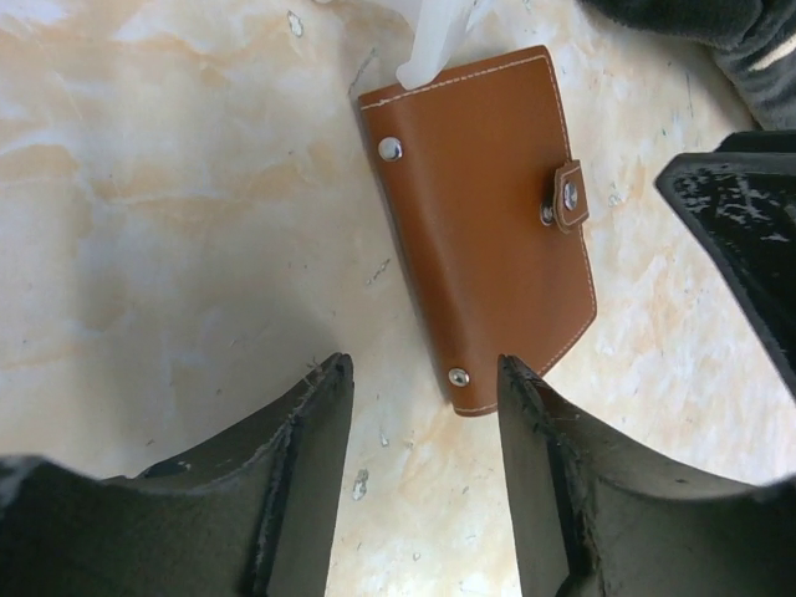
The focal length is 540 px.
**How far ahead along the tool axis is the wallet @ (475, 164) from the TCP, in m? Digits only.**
0.055

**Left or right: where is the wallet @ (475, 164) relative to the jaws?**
right

